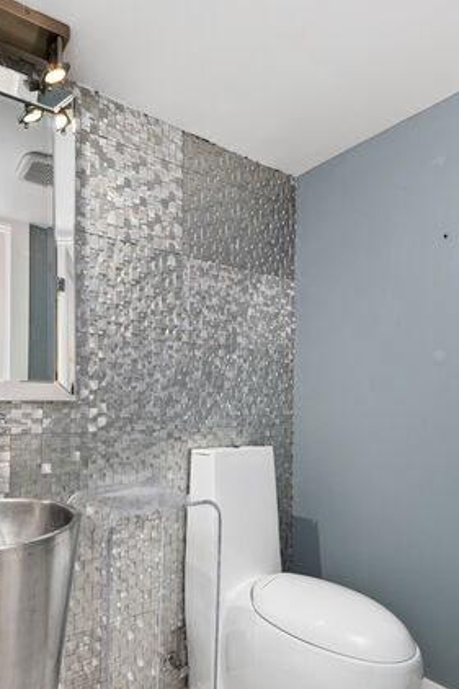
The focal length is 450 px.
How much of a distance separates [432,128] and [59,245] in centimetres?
143

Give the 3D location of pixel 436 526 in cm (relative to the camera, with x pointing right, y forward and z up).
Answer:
(74, 166, -68)

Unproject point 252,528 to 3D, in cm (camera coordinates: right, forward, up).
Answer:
(8, 170, -73)

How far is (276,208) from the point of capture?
226 cm

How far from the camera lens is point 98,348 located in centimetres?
154

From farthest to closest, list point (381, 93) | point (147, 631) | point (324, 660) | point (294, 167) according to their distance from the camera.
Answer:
1. point (294, 167)
2. point (381, 93)
3. point (147, 631)
4. point (324, 660)

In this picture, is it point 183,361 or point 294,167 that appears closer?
point 183,361

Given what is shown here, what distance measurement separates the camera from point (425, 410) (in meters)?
1.76

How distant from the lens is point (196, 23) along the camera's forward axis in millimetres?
1428

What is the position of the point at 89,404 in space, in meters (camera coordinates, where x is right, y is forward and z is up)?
(-0.49, 1.48, -0.21)

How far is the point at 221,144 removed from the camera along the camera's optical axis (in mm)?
2040

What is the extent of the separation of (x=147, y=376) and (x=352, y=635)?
1.06 meters

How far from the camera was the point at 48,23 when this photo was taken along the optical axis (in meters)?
1.35

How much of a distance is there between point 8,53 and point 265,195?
116 centimetres

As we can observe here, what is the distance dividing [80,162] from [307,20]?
2.59 ft

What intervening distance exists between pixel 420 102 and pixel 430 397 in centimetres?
108

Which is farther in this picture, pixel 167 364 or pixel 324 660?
pixel 167 364

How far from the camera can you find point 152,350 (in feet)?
5.53

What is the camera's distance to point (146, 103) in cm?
174

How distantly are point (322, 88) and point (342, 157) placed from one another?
47 cm

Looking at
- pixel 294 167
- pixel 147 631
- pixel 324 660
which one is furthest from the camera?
pixel 294 167

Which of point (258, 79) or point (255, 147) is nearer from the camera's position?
point (258, 79)

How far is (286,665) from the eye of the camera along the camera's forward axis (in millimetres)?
1276
